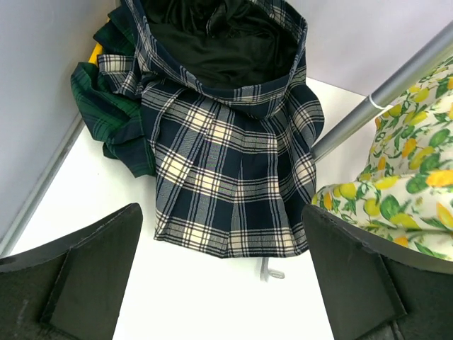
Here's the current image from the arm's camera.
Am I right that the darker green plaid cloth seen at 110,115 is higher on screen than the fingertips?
yes

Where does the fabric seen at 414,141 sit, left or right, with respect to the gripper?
right

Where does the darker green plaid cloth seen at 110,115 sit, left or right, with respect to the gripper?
left

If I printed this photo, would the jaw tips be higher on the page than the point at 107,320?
yes

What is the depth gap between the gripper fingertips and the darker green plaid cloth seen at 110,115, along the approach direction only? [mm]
about 264 millimeters

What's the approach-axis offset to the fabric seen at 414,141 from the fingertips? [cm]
about 15.8 centimeters

